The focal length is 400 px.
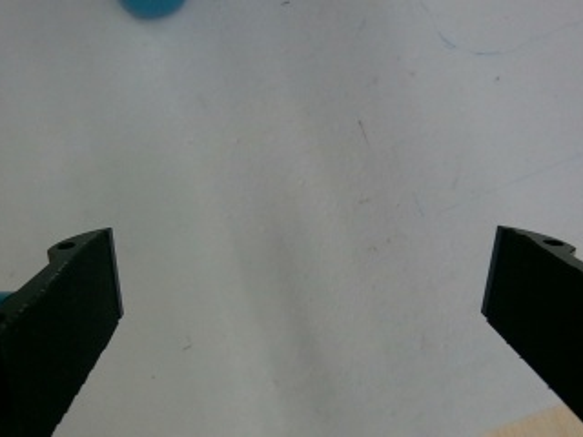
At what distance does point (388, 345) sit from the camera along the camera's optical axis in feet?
0.74

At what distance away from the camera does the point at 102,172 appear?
0.718 ft

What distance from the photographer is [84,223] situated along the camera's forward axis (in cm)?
21.7

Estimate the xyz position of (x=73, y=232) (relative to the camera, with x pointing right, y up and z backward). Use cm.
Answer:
(-12.5, -0.8, -21.6)

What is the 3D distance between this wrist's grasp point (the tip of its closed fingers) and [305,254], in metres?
0.11

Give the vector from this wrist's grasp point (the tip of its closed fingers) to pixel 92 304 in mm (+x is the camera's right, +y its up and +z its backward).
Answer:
(-43, -11, 30)

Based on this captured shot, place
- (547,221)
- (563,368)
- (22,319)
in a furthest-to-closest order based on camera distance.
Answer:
(547,221) > (563,368) > (22,319)

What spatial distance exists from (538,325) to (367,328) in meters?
0.15

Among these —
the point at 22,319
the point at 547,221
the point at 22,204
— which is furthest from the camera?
the point at 547,221

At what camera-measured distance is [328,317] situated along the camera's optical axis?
225 mm

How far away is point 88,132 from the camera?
219mm

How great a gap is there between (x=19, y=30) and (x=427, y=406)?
12.69 inches

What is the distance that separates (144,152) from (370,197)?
0.13 metres

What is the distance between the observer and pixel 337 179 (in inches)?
9.03

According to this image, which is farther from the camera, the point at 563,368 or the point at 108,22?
the point at 108,22

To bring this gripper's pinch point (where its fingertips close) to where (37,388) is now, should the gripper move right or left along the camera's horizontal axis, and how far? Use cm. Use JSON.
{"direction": "left", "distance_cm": 4.1}

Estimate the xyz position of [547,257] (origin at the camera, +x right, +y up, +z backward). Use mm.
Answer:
(51, -8, -84)

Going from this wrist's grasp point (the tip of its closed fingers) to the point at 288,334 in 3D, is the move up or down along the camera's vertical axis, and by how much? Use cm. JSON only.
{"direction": "down", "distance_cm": 5.7}

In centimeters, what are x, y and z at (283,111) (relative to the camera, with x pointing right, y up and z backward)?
(-0.5, 6.1, -22.9)

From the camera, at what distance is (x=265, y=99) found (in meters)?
0.23

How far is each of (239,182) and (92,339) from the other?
150mm

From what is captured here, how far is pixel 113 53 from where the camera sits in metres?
0.22

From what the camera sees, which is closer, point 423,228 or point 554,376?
point 554,376

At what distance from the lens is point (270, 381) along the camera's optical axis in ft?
0.72

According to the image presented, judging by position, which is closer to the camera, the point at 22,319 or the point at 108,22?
the point at 22,319

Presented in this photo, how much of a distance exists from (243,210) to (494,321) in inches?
5.85

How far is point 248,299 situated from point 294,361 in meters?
0.04
